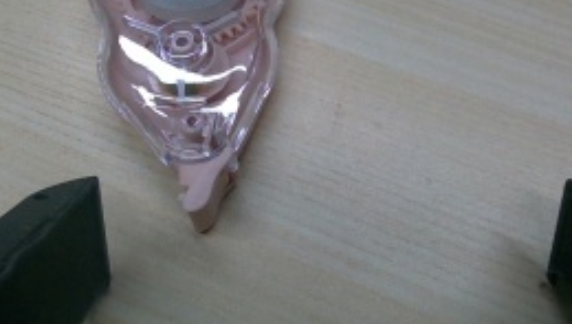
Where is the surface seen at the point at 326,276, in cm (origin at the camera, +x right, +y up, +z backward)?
(0.9, -2.5, -10.3)

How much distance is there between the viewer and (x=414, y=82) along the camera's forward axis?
0.410 ft

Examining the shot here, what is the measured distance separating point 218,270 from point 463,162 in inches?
2.47

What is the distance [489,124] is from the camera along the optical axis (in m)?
0.120

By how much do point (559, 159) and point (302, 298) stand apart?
0.233ft

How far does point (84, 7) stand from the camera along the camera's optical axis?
0.136m

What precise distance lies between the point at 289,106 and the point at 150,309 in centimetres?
5.8

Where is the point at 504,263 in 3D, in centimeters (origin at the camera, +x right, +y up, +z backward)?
(4.8, -2.2, -10.4)

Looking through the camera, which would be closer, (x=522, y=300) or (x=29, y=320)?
(x=29, y=320)

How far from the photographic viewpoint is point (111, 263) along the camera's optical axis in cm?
10.4

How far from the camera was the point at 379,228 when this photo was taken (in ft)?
0.353

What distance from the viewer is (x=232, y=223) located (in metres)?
0.107

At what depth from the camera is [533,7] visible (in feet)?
0.449

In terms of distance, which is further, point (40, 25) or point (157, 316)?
point (40, 25)

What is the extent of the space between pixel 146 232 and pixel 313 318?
41 millimetres

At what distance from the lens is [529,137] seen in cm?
11.8

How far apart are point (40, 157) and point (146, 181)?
27 millimetres

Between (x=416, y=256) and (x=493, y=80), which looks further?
(x=493, y=80)

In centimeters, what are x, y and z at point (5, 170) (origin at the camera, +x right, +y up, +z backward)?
(-6.6, -0.2, -11.3)

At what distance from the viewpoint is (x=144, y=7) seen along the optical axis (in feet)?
0.387

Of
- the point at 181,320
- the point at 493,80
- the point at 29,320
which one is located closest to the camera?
the point at 29,320

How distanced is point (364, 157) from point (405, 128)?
0.045 ft

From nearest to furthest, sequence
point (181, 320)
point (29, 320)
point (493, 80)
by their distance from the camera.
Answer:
1. point (29, 320)
2. point (181, 320)
3. point (493, 80)
